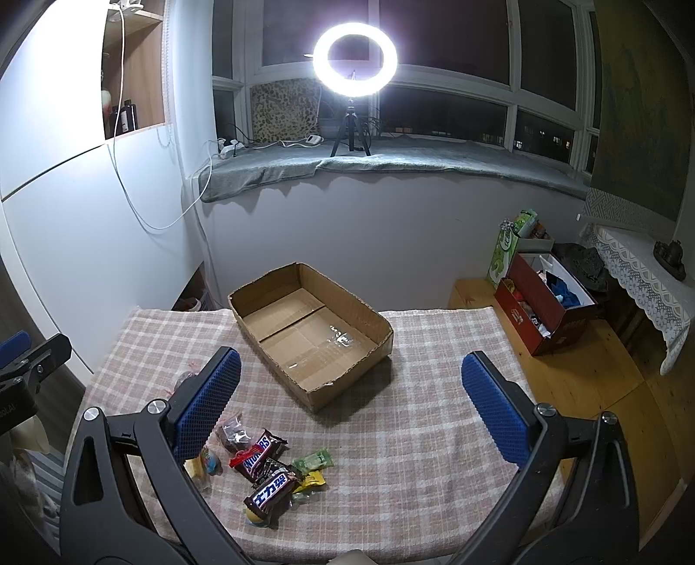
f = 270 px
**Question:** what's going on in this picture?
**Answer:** a gripper with blue pads reaches over a checked tablecloth holding some wrapped snacks and an open cardboard box, with a lit ring light on the windowsill behind.

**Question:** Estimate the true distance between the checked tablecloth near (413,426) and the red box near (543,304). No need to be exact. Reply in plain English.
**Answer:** They're about 62 cm apart.

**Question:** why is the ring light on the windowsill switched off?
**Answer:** it's actually switched on and glowing bright white.

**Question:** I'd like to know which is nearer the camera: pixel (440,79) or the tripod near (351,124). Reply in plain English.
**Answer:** The tripod near (351,124), I think.

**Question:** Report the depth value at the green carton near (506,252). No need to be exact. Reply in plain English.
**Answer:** Looks like 85 cm.

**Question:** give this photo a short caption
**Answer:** snacks and an open box between gripper jaws

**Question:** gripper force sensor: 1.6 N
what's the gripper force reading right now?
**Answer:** 1.6 N

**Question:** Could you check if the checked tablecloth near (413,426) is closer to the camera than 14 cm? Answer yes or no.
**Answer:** no

